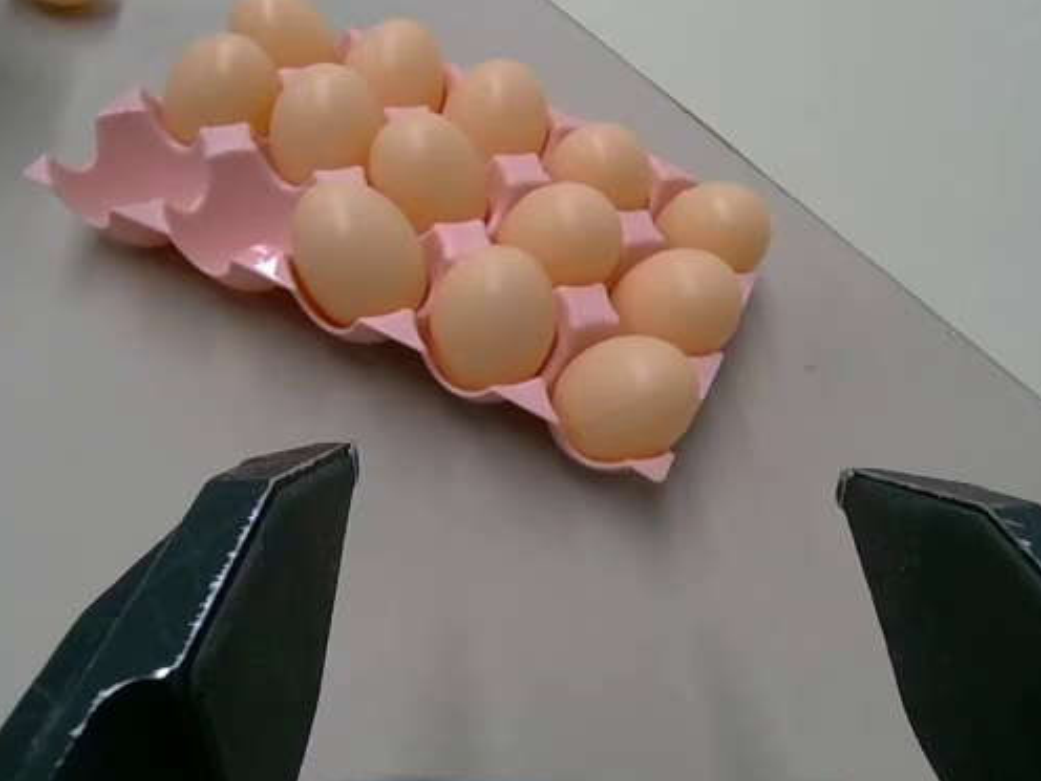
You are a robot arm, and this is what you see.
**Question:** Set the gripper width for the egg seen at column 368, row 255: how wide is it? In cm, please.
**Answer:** 3.7 cm.

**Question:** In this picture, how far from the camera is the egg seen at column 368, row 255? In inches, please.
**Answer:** 9.8 in.

